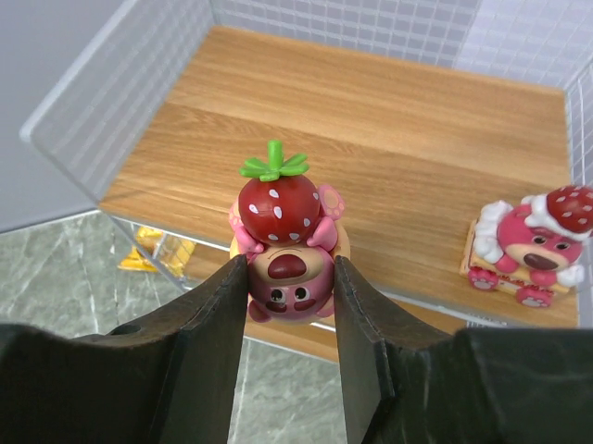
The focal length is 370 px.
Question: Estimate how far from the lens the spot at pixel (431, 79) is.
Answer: 27.8 centimetres.

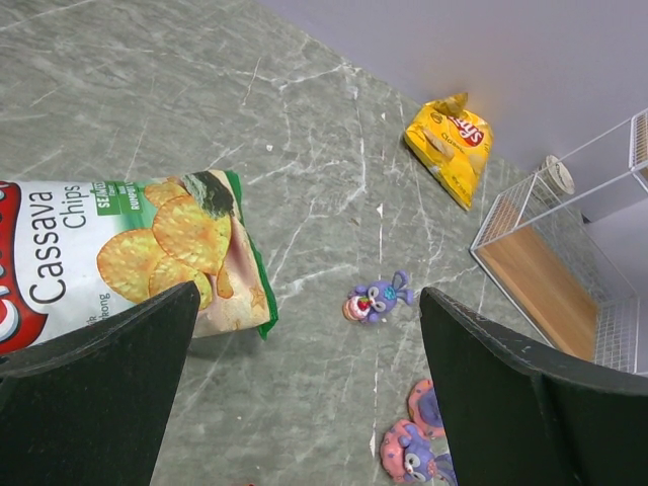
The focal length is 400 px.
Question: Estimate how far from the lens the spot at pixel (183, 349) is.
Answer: 13.8 centimetres.

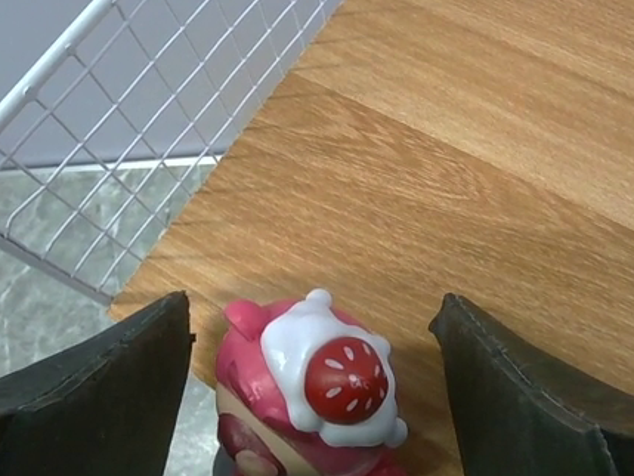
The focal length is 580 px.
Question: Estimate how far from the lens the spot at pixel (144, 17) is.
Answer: 48.2 centimetres.

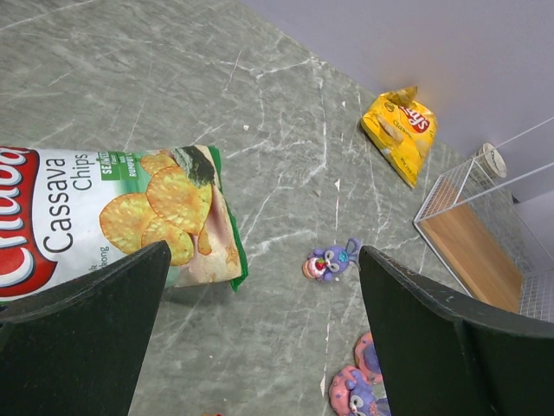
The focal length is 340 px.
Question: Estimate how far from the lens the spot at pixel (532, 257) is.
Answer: 84.2 centimetres.

